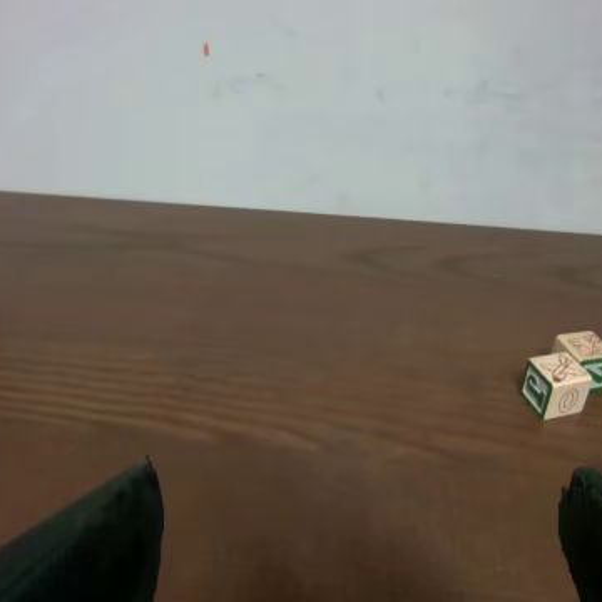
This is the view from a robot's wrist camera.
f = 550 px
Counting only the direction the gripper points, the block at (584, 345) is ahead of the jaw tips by 250 millimetres.
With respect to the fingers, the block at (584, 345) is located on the right.
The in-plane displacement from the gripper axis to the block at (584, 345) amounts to 151 millimetres to the right and 117 millimetres down.
